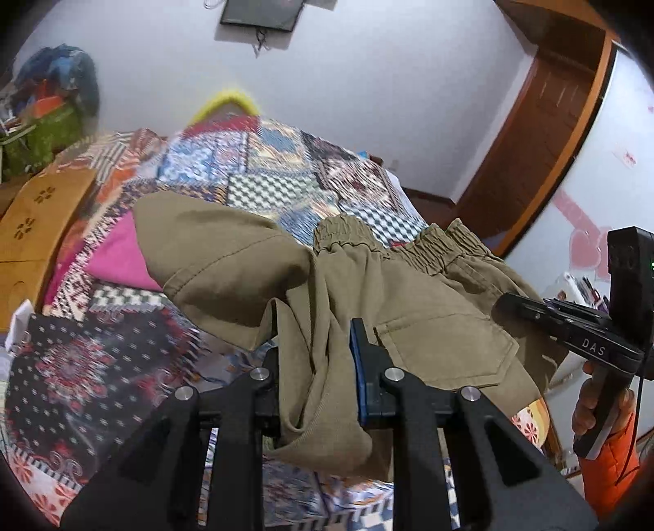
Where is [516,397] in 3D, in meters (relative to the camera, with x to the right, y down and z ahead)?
(0.111, 0.079, 0.100)

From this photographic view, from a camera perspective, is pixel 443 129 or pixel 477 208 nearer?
pixel 443 129

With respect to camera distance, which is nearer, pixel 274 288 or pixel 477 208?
pixel 274 288

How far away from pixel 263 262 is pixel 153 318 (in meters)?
0.218

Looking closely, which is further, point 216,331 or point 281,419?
point 216,331

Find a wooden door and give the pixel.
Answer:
[544,135]

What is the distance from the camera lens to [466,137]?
1764mm

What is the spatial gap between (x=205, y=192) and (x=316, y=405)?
1.653 ft

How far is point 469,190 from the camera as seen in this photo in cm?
205.1

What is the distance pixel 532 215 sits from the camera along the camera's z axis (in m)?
1.006

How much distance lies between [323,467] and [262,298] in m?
0.085

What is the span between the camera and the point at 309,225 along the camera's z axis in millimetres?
406

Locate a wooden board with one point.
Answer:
[36,228]

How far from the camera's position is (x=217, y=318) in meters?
0.121

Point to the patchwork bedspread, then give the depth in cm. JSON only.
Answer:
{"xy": [262, 163], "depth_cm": 56.1}

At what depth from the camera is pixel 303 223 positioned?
1.325ft

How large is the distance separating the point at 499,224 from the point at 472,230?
0.308 m

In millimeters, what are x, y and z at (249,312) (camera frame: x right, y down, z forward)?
(-41, 26, 124)

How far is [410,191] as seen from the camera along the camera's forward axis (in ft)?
6.843

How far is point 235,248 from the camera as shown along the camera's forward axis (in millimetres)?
120

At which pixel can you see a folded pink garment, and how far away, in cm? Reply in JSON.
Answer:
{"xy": [119, 262], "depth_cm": 27.0}
